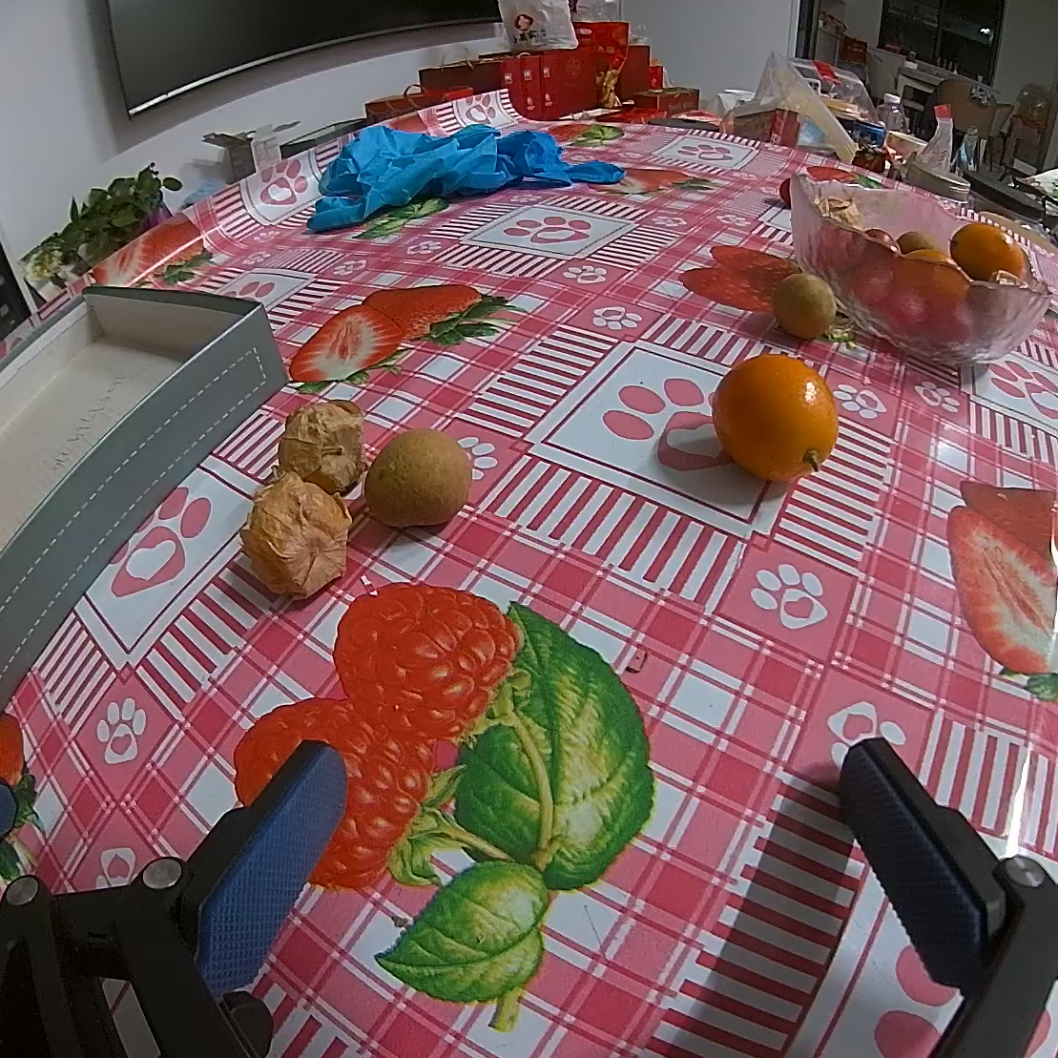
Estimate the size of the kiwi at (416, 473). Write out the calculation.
True span ≈ 2.4 cm
Opposite edges: (414, 429), (420, 526)
Apparent span = √((420 - 414)² + (526 - 429)²) = 97 px
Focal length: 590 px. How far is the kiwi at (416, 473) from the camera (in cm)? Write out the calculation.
Distance from the camera = focal length × true span / apparent span = 590 × 2.4 / 97 = 14.6 cm
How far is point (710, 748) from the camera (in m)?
0.115
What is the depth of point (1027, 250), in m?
0.322
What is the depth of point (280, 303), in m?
0.239
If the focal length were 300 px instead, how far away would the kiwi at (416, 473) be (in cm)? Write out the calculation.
Distance from the camera = focal length × true span / apparent span = 300 × 2.4 / 97 = 7.4 cm
